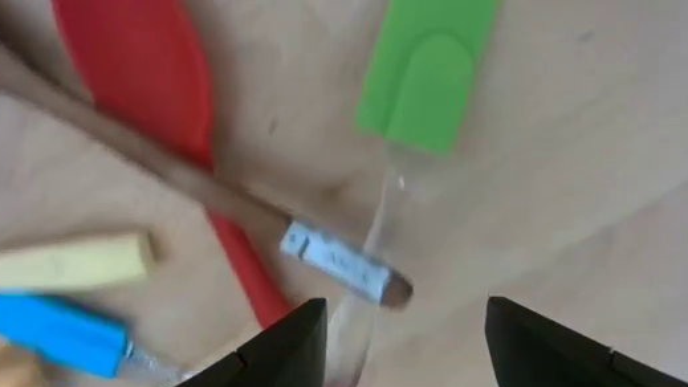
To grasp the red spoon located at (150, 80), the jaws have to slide left.
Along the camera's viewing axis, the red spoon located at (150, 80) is 13 cm out.
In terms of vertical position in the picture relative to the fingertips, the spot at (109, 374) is further down.
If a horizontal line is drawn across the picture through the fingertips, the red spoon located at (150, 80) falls above it.
